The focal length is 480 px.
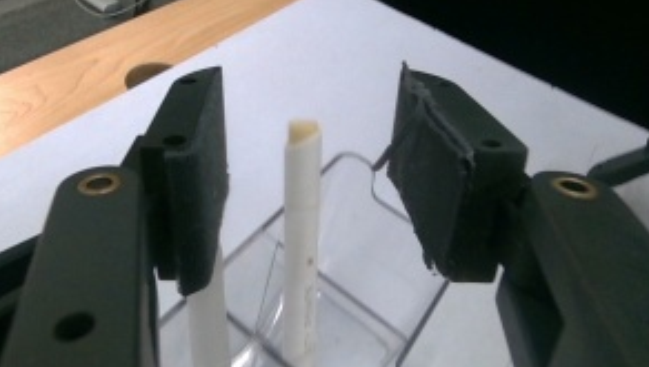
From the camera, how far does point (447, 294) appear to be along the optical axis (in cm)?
28.7

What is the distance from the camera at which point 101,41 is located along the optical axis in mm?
407

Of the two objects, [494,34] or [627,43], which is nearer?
[627,43]

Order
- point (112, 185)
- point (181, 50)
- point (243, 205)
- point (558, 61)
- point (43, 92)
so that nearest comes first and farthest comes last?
point (112, 185) → point (243, 205) → point (43, 92) → point (181, 50) → point (558, 61)

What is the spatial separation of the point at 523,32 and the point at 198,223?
1.110m

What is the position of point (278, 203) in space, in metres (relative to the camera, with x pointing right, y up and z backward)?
(-0.029, -0.012, -0.304)

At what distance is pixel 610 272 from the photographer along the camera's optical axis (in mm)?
65

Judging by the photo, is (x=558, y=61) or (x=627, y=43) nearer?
(x=627, y=43)

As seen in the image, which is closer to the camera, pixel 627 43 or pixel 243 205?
pixel 243 205

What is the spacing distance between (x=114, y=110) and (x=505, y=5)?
3.106ft

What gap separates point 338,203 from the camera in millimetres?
208

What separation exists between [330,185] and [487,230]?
0.362ft

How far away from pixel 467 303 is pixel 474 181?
0.718 feet

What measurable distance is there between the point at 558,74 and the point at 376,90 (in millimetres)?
801

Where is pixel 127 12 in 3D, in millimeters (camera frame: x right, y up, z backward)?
(-644, 560, -1493)

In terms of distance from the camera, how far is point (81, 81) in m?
0.367

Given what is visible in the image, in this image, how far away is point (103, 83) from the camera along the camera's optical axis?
0.371 meters

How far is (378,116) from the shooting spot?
1.262ft

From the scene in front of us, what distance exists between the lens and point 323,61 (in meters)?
0.421

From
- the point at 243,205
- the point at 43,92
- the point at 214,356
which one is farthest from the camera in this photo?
the point at 43,92

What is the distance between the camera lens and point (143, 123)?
0.322 metres

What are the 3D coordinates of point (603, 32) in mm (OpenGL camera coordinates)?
(536, 294, -967)

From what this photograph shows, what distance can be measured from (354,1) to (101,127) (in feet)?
1.022
